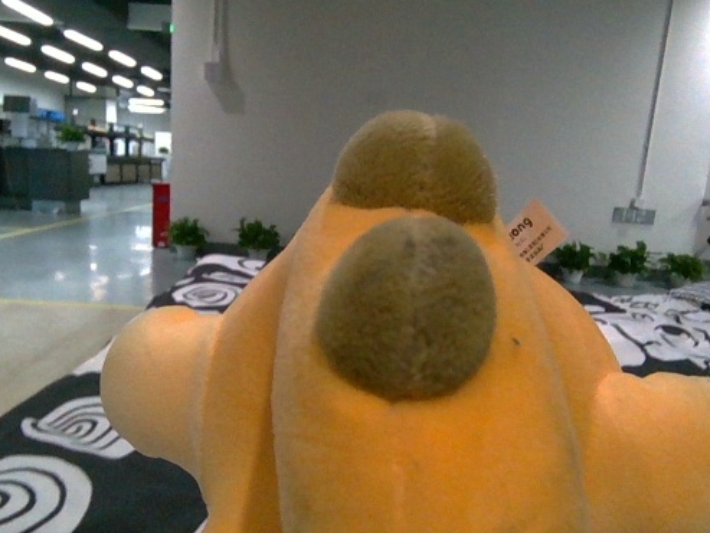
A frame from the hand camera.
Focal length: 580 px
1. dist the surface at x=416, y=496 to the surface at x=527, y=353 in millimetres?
24 mm.
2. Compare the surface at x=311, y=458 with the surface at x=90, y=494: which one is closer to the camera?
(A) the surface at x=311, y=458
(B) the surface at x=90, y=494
(A)
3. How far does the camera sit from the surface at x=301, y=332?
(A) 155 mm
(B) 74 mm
(B)
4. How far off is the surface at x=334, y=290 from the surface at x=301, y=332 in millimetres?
8 mm.
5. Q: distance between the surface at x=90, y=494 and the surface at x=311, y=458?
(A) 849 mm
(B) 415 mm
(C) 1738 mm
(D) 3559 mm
(B)
